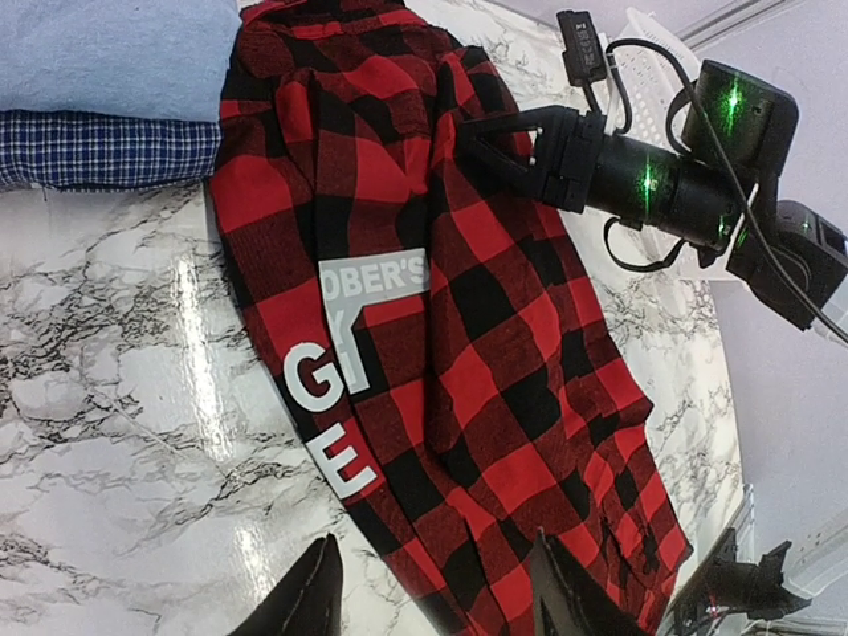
> Is the light blue shirt seen at (119, 53) closer to the image's right edge than to its left edge?
no
> Of left or right, which half of the picture lacks the part of the light blue shirt seen at (119, 53)?
right
